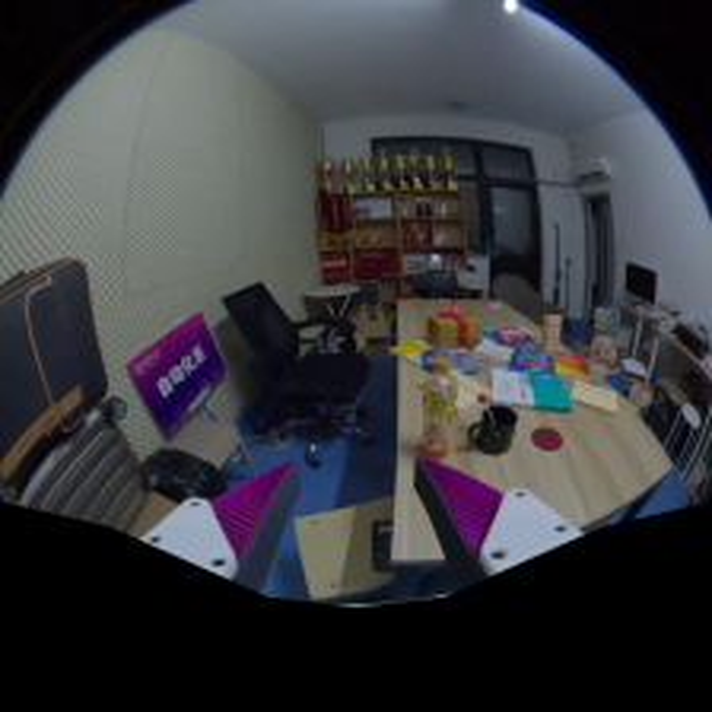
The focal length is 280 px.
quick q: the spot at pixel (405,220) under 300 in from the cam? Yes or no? Yes.
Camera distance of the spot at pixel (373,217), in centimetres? Roughly 314.6 cm.
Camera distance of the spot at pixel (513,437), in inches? Roughly 20.8 in.
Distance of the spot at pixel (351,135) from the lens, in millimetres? Roughly 2876 mm.
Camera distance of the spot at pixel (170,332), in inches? Roughly 45.0 in.
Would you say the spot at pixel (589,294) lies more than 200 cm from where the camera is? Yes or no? Yes.
